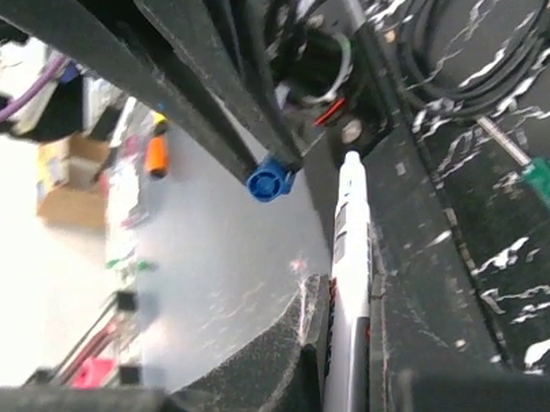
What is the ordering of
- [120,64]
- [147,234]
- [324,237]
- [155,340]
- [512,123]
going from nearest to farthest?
[120,64] < [512,123] < [324,237] < [155,340] < [147,234]

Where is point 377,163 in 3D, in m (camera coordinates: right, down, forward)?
(0.087, -0.035, 0.487)

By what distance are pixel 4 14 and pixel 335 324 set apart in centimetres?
14.0

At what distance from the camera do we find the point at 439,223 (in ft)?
1.36

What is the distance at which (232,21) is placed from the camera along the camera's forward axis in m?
0.23

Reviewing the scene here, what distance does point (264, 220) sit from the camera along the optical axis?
0.61 metres

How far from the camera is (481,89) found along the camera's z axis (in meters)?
0.40

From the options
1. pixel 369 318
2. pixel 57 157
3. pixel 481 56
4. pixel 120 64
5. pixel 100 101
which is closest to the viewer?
pixel 369 318

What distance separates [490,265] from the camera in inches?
14.46

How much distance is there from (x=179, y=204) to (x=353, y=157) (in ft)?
2.03

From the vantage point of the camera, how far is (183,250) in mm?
757

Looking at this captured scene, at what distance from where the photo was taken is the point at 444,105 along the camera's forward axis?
1.416ft

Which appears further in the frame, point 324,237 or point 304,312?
point 324,237

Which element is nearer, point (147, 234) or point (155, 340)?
point (155, 340)

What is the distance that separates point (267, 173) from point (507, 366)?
0.728ft

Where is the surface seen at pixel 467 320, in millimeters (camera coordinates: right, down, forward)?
(128, 76, 375)

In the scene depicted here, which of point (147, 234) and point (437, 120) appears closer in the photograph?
point (437, 120)

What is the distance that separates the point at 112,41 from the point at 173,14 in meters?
0.02

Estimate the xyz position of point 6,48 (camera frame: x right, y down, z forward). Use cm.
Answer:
(-60.4, -36.2, 149.2)

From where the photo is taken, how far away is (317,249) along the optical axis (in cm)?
52.8

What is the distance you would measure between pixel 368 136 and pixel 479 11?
13.5cm

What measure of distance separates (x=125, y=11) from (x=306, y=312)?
135 mm

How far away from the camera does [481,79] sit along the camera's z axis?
399 mm
